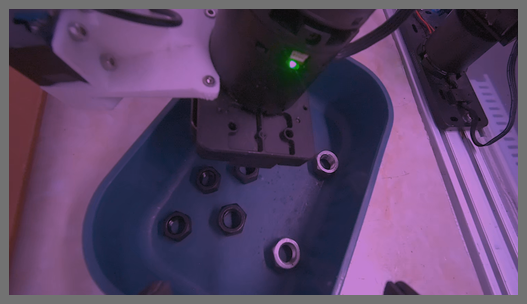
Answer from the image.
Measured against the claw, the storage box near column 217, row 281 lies left.
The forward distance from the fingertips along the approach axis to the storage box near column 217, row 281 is 65 millimeters.
